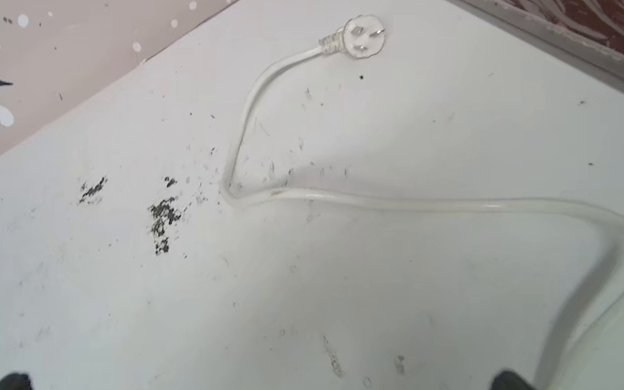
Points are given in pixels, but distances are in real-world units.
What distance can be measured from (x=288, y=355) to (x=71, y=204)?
0.241 m

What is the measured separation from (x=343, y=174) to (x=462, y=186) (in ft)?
0.240

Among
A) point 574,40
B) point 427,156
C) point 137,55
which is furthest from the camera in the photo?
point 137,55

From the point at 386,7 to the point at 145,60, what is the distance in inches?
11.29

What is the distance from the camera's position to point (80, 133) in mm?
434

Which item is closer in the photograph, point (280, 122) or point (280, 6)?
point (280, 122)

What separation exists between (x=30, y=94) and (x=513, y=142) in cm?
47.8

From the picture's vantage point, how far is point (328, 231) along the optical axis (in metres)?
0.291

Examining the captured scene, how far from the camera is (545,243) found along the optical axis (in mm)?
250

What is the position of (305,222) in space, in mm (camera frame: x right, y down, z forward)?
(-6, 15, 299)

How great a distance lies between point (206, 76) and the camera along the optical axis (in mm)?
420

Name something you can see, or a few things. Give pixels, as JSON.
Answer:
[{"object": "white cord", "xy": [456, 205]}]

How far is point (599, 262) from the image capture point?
0.783ft

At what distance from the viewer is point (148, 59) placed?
50.9cm

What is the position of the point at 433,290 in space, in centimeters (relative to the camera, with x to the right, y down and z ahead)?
(6.1, 4.4, 25.4)

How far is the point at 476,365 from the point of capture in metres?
0.230

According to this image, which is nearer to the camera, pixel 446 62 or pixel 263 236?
pixel 263 236

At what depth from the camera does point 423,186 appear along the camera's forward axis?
0.289 metres
